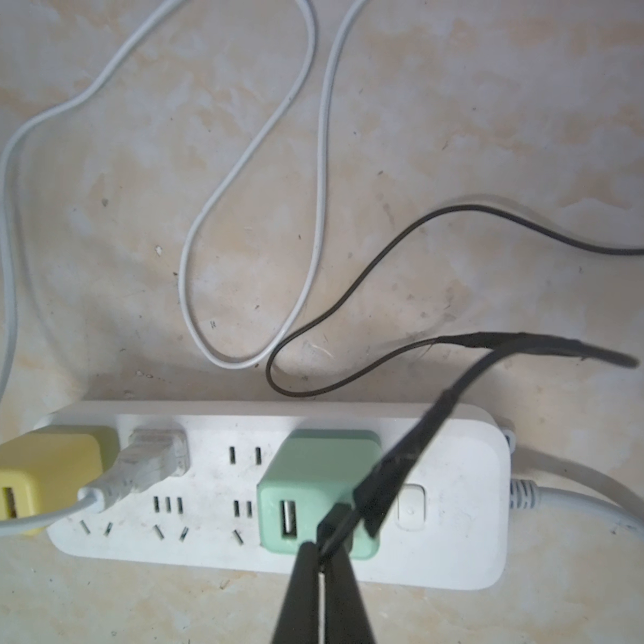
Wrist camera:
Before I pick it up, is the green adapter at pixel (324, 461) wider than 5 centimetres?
Nope.
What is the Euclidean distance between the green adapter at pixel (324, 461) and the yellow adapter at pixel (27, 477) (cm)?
10.9 centimetres.
